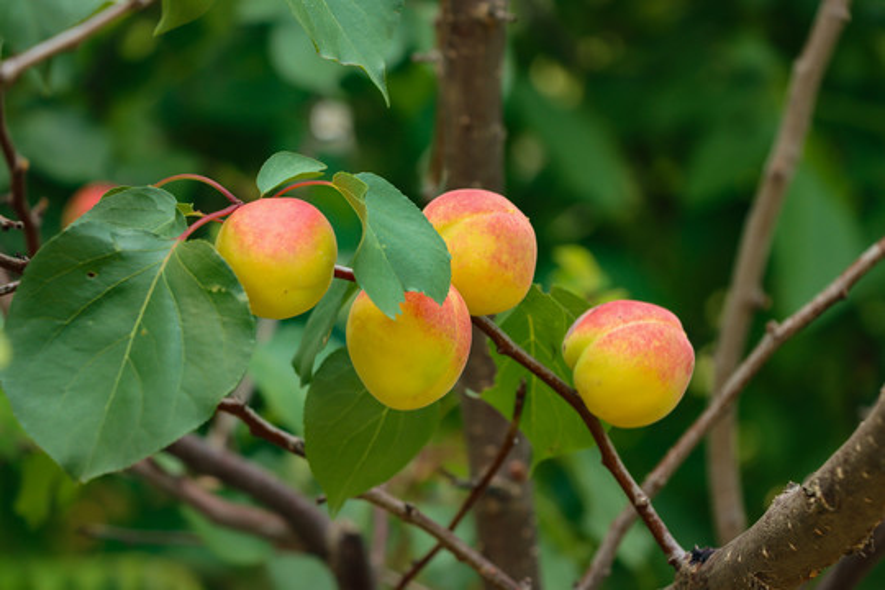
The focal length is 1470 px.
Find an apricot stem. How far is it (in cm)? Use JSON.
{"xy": [202, 181], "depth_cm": 52.7}
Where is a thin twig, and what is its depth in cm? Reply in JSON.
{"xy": [599, 438], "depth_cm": 53.2}
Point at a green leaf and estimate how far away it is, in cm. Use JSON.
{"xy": [540, 399], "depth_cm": 59.4}
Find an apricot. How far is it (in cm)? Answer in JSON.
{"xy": [630, 361], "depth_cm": 51.5}
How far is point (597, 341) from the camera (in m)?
0.52
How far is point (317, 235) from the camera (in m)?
0.48
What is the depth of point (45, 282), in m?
0.45
